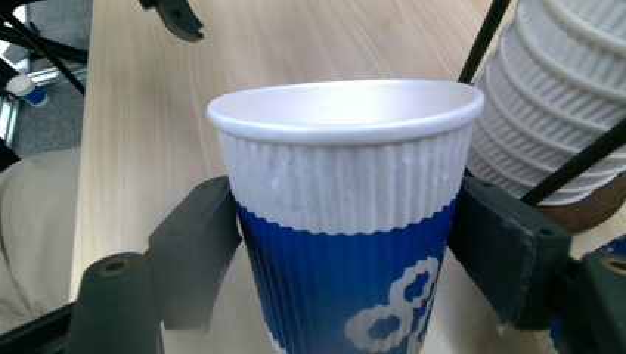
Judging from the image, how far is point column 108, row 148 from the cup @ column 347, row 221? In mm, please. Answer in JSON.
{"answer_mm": 213}

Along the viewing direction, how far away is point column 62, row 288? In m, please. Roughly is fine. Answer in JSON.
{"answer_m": 0.27}

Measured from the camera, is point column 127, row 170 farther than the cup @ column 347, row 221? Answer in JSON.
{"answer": true}

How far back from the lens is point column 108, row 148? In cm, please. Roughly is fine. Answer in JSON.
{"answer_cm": 22}

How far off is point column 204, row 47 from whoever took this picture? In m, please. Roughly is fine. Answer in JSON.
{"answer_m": 0.26}

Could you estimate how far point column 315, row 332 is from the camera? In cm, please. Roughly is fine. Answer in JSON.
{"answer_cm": 8}

